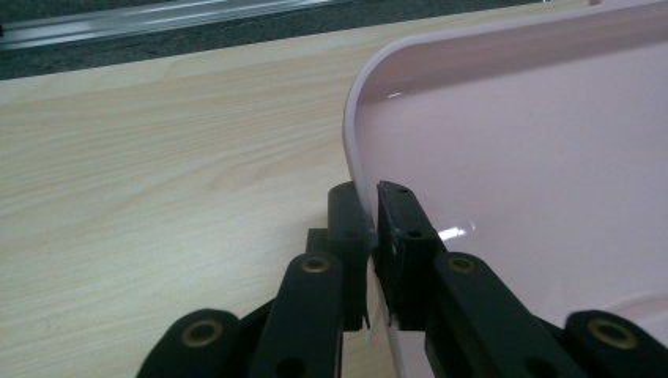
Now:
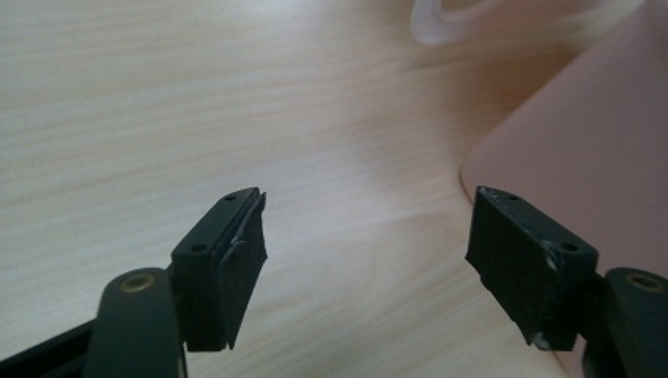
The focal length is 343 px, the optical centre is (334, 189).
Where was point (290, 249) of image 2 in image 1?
out of view
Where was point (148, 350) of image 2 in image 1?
on the gripper
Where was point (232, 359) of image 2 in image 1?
out of view
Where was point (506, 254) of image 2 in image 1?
on the gripper
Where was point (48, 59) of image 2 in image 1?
[22, 354]
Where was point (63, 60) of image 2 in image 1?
[36, 354]
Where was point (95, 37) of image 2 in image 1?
[65, 323]
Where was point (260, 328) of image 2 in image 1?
out of view
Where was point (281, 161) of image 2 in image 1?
out of view
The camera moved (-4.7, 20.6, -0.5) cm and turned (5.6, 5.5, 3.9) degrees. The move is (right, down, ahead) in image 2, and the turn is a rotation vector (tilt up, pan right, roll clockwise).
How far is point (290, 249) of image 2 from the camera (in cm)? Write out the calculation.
Match in image 1: out of view, so can't triangulate
Depth ≈ 17.8 cm
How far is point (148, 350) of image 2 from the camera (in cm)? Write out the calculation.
Match in image 1: it moves with the camera, so can't triangulate
Depth ≈ 5.0 cm
